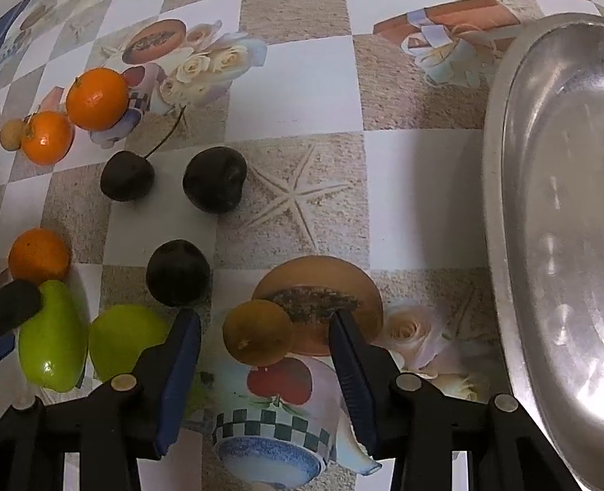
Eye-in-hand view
direct distance the small brown round fruit at (257, 331)–the spot at (196, 207) (cm) = 7
nearer of the big steel tray at (503, 193) and the counter at (296, 13) = big steel tray
sensor-to-spot at (196, 207) distance (cm) = 15
the big steel tray at (503, 193)–the counter at (296, 13) distance (cm) = 15
